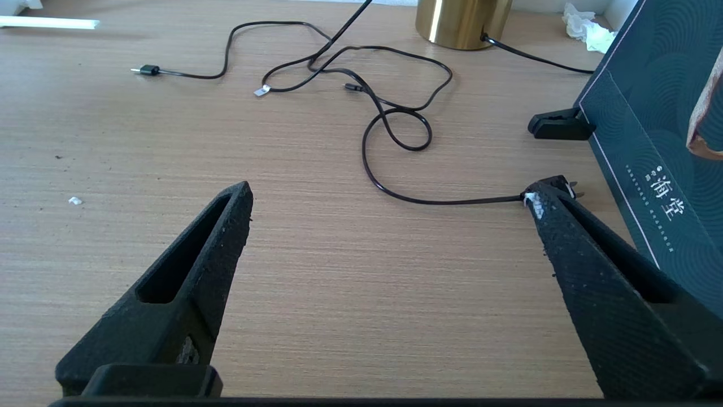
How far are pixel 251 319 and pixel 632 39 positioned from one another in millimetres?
409

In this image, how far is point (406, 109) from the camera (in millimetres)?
401

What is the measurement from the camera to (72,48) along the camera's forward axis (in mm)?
462

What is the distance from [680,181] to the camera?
0.279m

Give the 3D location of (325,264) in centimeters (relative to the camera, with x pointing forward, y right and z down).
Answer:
(29.8, -2.9, 5.2)

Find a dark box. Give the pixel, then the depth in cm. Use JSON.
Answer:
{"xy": [655, 146], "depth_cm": 30.4}

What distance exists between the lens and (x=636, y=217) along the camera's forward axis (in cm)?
32.3

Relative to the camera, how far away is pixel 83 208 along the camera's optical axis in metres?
0.323

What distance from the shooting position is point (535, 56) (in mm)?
480

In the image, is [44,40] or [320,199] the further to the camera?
[44,40]

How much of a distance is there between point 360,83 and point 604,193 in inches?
11.04

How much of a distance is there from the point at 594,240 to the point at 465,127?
0.325 m

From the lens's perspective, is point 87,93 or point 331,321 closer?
point 331,321

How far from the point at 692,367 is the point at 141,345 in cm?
9.2

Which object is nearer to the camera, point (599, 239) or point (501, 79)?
point (599, 239)

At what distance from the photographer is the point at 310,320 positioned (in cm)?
27.1

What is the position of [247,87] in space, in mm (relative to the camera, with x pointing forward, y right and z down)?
(427, -132, -131)

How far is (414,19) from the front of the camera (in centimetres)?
52.5
